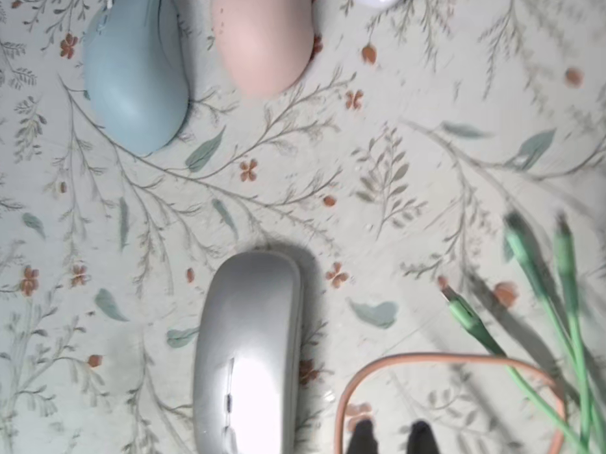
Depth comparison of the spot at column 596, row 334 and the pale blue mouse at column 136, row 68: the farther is the pale blue mouse at column 136, row 68.
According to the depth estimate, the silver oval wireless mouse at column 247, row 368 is 231 millimeters from the camera.
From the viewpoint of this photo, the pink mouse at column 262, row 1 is 242 millimeters away.
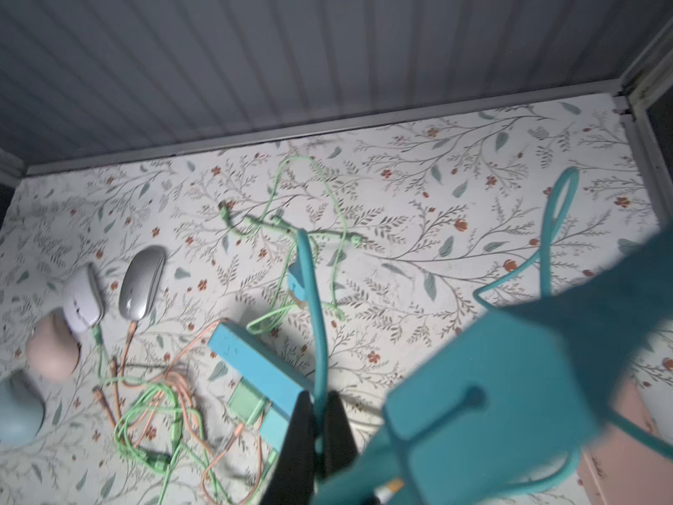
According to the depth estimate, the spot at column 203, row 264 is 449 millimeters from the camera.
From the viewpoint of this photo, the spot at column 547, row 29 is 360 millimeters away.
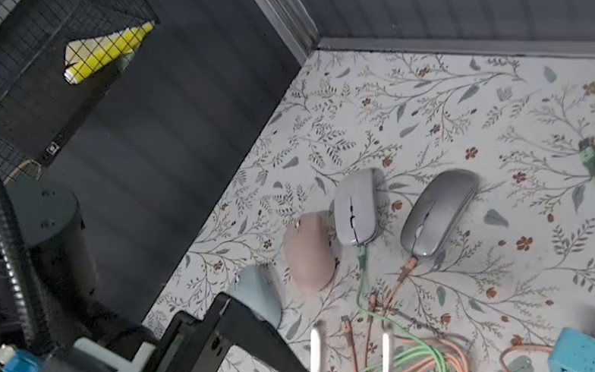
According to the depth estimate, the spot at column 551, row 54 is 627 millimeters from the camera.
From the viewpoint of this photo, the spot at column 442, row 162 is 635 millimeters away.
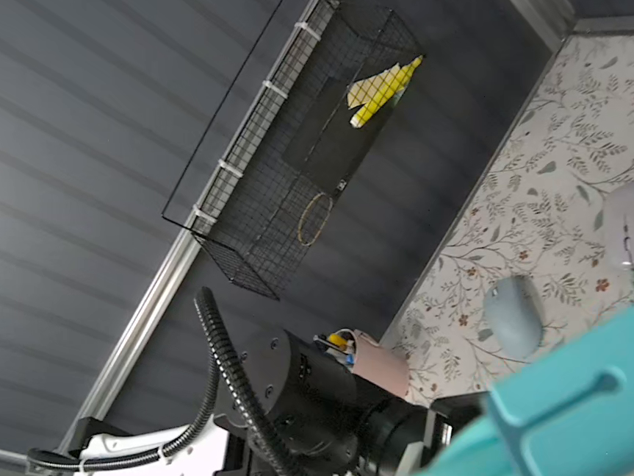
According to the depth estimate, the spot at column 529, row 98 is 853 millimeters from the camera.
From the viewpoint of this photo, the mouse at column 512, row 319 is 631 millimeters away.
